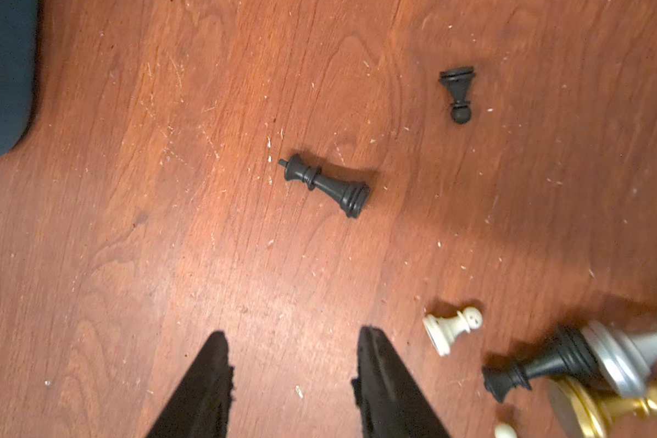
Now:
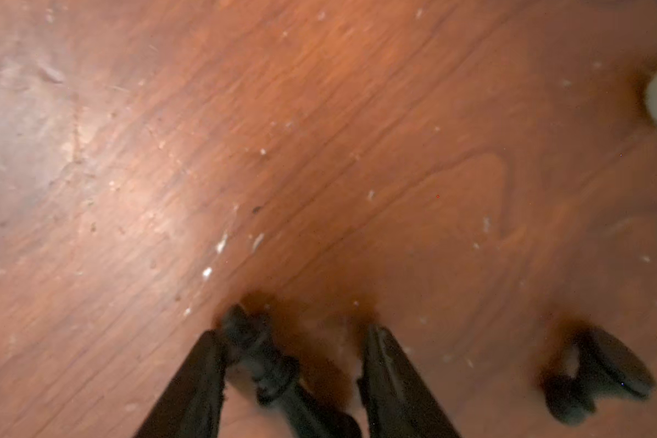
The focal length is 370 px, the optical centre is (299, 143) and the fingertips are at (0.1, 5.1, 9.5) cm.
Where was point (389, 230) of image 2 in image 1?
[328, 93]
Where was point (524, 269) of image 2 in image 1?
[397, 69]
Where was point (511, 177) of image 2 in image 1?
[362, 39]
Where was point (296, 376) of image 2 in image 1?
[320, 172]
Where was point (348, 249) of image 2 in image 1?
[317, 112]
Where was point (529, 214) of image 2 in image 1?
[380, 46]
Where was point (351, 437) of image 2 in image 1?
[359, 185]
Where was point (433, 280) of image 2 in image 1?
[361, 101]
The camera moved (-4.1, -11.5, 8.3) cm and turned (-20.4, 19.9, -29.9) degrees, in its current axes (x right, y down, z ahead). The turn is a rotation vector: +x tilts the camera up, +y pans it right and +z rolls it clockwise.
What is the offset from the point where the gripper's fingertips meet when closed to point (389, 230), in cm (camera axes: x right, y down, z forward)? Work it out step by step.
In image 1: (328, 93)
Lens distortion: small
With the camera's turn undone = (328, 93) rotated by (20.4, -19.9, 29.9) degrees = (260, -62)
Parallax in y = -62 − 230 = -292 px
Pixels from centre = -62 − 143 = -205 px
Depth = (focal length × move down − pixels from centre × move ahead) ÷ parallax = (370 × (-11.5) − (-205) × 8.3) ÷ (-292) = (-4255 − (-1701.5)) ÷ (-292) = -2553.5 ÷ (-292) = 8.7 cm
Right of the camera ≈ 2.1 cm
Down from the camera ≈ 1.9 cm
From the fingertips = (right, down, depth) − fingertips = (2.1, 1.9, 8.7) − (0.1, 5.1, 9.5) = (2.0, -3.2, -0.8) cm
Between the fingers? no
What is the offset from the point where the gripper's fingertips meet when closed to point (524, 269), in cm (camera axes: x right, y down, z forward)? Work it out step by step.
In image 1: (397, 69)
Lens distortion: small
With the camera's turn undone = (397, 69) rotated by (20.4, -19.9, 29.9) degrees = (336, -39)
Parallax in y = -39 − 269 = -308 px
Pixels from centre = -39 − 143 = -182 px
Depth = (focal length × move down − pixels from centre × move ahead) ÷ parallax = (370 × (-11.5) − (-182) × 8.3) ÷ (-308) = (-4255 − (-1510.6)) ÷ (-308) = -2744.4 ÷ (-308) = 8.9 cm
Right of the camera ≈ 5.5 cm
Down from the camera ≈ 2.8 cm
From the fingertips = (right, down, depth) − fingertips = (5.5, 2.8, 8.9) − (0.1, 5.1, 9.5) = (5.4, -2.3, -0.6) cm
Between the fingers? no
